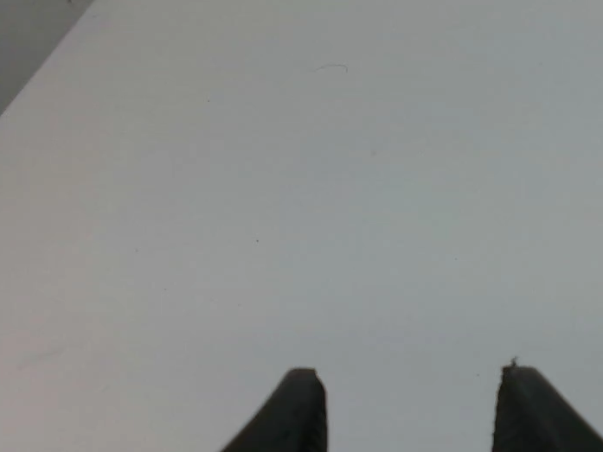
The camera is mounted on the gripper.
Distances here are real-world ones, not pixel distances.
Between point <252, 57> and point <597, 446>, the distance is 0.43 m.
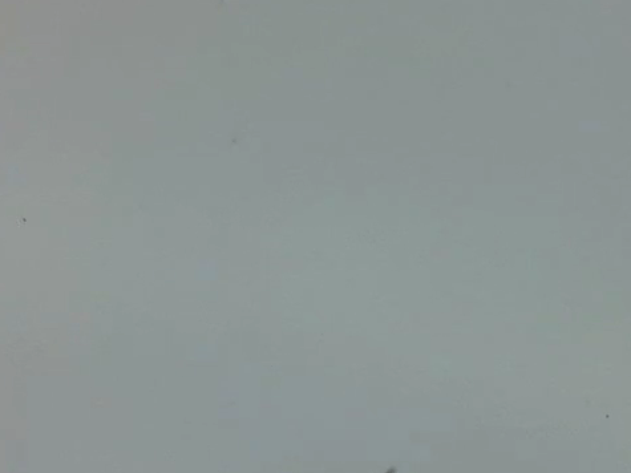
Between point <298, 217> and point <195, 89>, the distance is 0.07 m.
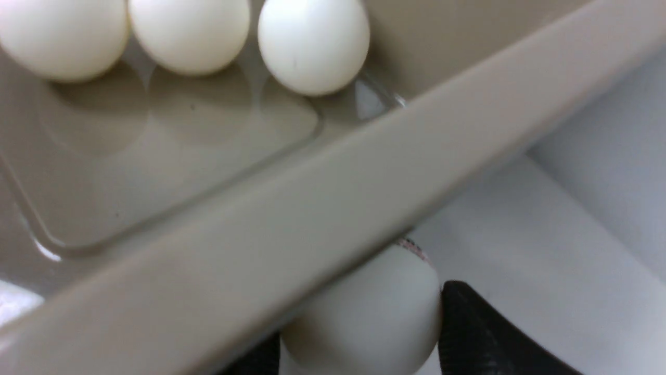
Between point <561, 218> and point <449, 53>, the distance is 0.07 m.
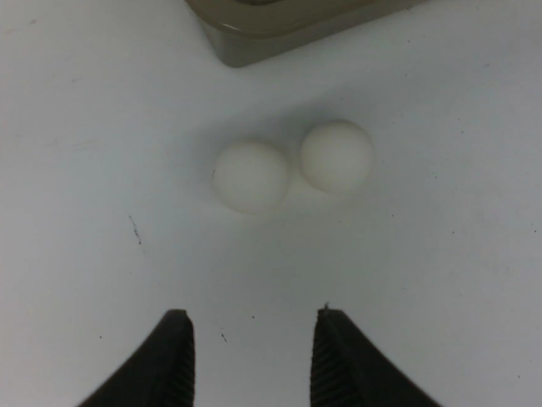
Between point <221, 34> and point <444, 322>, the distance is 0.20 m.
